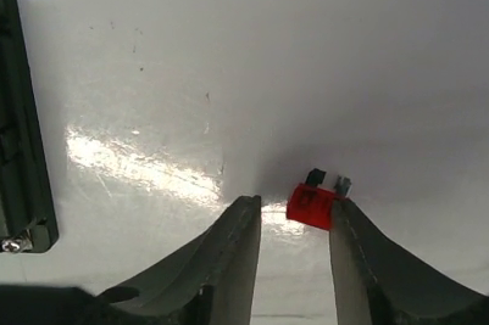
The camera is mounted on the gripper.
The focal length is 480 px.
<question>What is the fingertip distance to the red fuse?</question>
<answer>0.008 m</answer>
